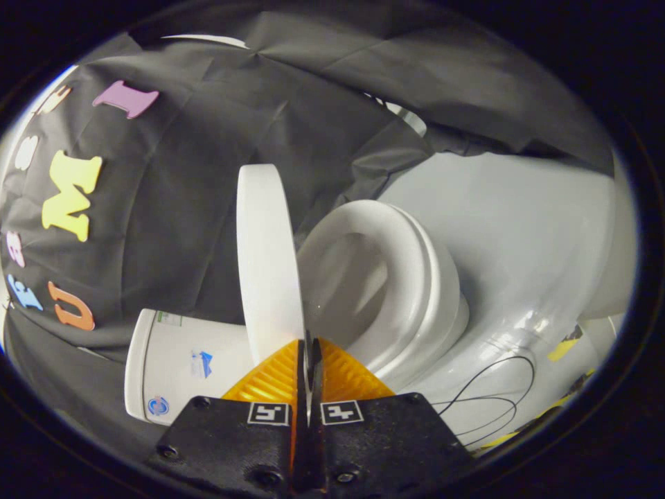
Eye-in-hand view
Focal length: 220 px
Question: Where in the image do you see the white tank, and how far from the camera (in inches)?
Answer: (178, 367), 12.7 in

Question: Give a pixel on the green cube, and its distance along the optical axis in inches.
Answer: The camera can't see the green cube from here.

Question: which is deeper the spot at pixel (249, 409) or the black cloth wall at (192, 207)
Answer: the black cloth wall at (192, 207)

